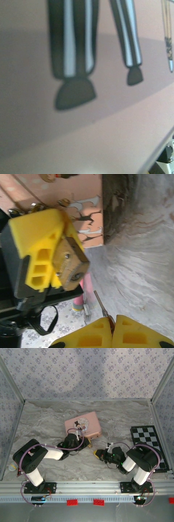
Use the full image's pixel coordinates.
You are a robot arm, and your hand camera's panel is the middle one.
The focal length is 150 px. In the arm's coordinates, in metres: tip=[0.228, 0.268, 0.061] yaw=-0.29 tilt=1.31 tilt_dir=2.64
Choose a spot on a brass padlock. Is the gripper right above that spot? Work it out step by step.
Brass padlock: at (71, 264)
Spot straight below the gripper: (173, 313)
Offset right in the picture: about -0.020 m
Offset up in the picture: about 0.036 m
Picture right, in the arm's axes = (cos(yaw), sin(yaw)) = (cos(-0.29), sin(-0.29)) = (0.958, -0.286)
Picture up, in the arm's axes = (-sin(yaw), cos(yaw)) = (0.286, 0.958)
Move = offset right * picture right + offset up * picture up = -0.020 * (0.958, -0.286) + 0.036 * (0.286, 0.958) = (-0.009, 0.040) m
Goal = tip + move = (0.228, 0.268) + (-0.009, 0.040) = (0.219, 0.308) m
Length of the move = sqrt((-0.009)^2 + 0.040^2) = 0.041 m
Lined up (within 0.02 m)? 0.041 >= 0.02, so no
